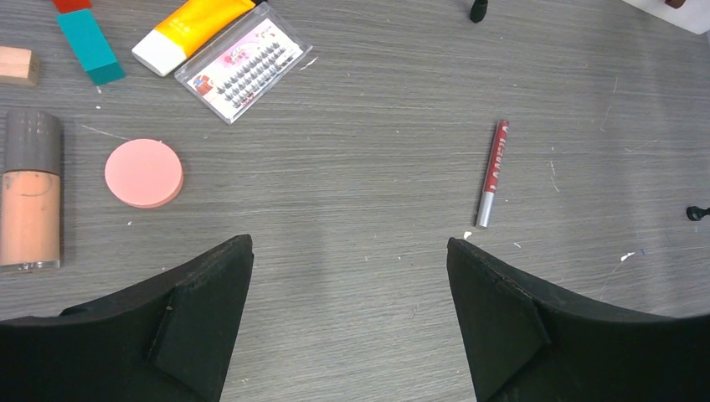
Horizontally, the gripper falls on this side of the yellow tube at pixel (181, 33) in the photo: right
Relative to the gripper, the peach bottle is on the left.
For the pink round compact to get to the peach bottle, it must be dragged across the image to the left.
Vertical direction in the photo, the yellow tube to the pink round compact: down.
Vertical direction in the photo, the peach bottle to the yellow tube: up.
